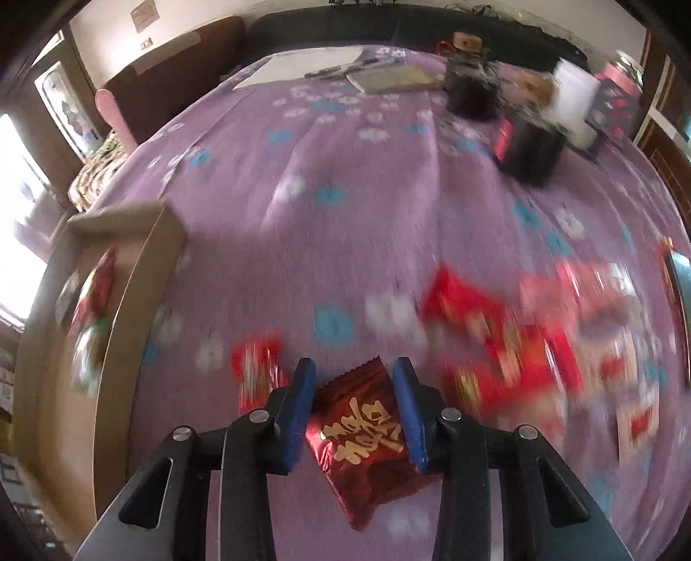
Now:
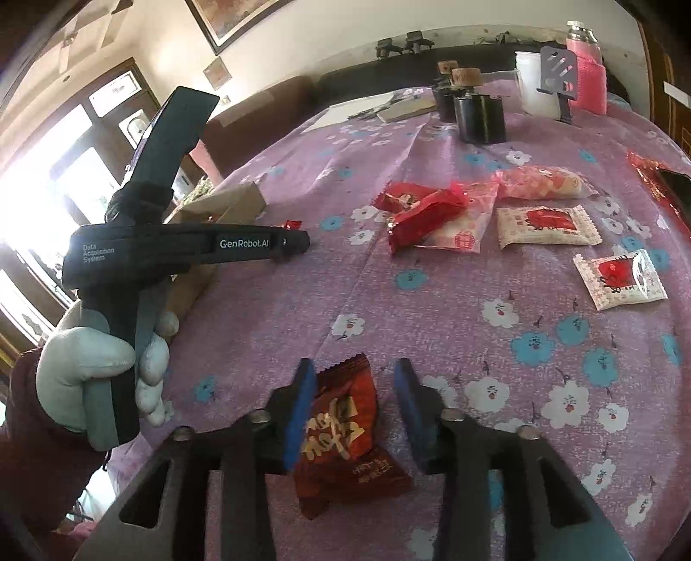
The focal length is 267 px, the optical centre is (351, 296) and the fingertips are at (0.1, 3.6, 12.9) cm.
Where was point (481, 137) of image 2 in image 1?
[526, 172]
